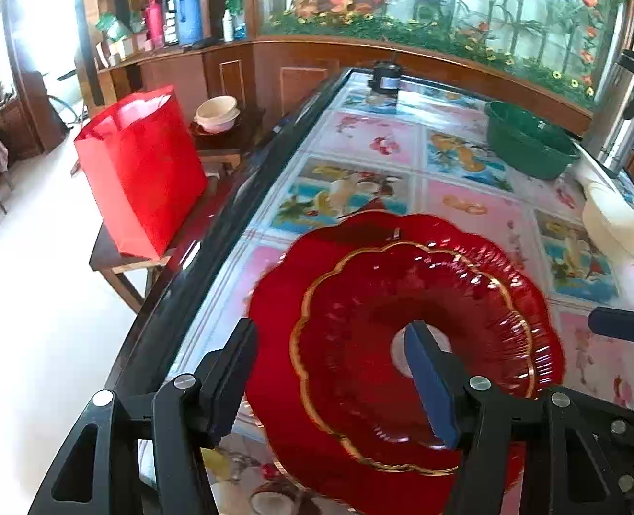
> How far back from the lens is the point at (220,253)? Report lengths in mm.
240
> Tell me the distance between the camera and the point at (157,373). Report lengths in mm.
170
> Can you estimate how far the point at (297,292) is from the point at (247,479)? Report lengths in mm.
120
> Give me the range from the camera to the point at (95,372). Report lengths in mm.
807
> closest to cam between the point at (297,292) and the point at (431,195)?
point at (297,292)
